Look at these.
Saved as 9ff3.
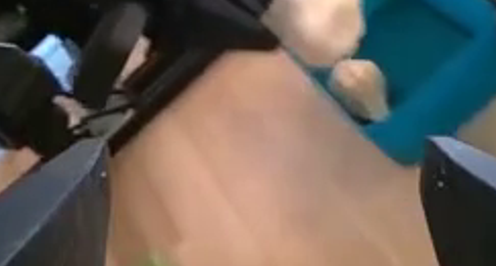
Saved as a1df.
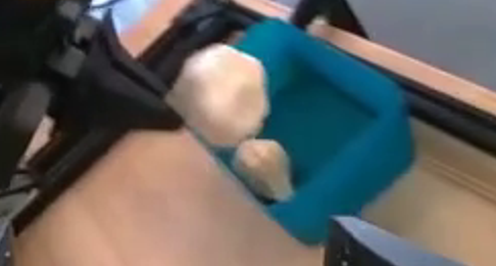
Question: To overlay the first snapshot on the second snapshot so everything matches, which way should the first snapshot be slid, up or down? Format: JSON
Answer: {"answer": "down"}

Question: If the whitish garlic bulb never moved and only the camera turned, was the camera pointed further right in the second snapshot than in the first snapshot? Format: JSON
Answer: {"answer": "yes"}

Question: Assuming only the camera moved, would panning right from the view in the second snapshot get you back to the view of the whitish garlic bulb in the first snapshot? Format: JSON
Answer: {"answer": "no"}

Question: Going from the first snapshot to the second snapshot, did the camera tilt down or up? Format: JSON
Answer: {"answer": "up"}

